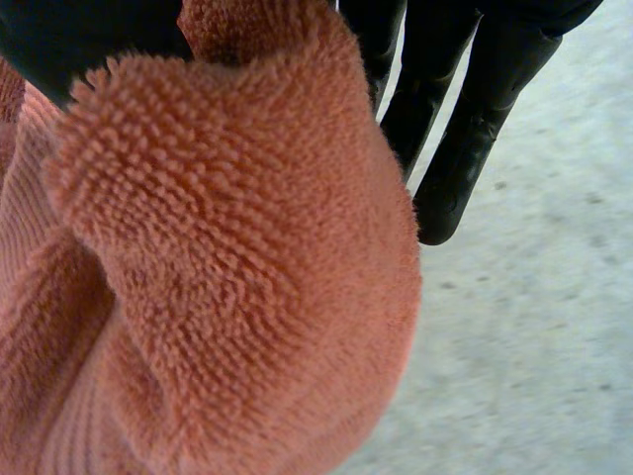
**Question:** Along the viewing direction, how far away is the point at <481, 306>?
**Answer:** 0.439 metres.

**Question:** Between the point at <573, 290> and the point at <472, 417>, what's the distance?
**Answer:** 0.183 metres.

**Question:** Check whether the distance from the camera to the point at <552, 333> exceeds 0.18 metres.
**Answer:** Yep.

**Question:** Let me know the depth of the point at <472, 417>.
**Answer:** 0.396 metres.

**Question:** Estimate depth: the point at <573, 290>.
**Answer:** 0.434 metres.

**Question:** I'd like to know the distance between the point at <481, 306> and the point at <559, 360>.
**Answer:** 0.093 metres.

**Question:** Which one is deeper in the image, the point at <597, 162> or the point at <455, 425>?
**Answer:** The point at <597, 162>.

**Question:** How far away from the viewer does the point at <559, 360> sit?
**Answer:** 0.407 metres.

